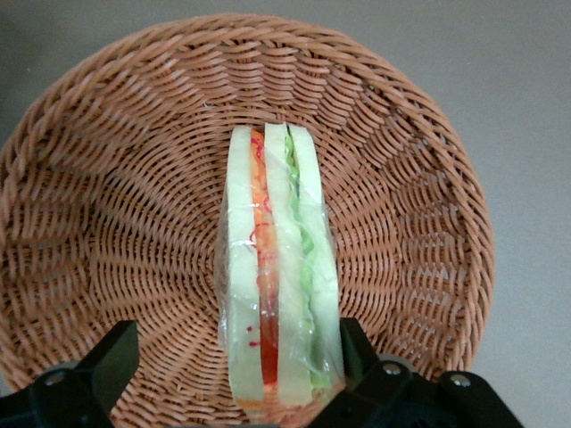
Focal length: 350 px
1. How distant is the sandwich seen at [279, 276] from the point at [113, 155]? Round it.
That's roughly 15 cm.
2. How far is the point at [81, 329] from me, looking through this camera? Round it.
It's 23 cm away.
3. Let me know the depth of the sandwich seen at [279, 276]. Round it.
Approximately 14 cm.
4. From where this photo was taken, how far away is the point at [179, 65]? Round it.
About 19 cm.
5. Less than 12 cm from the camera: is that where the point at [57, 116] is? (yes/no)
No
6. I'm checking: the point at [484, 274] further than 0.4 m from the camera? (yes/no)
No
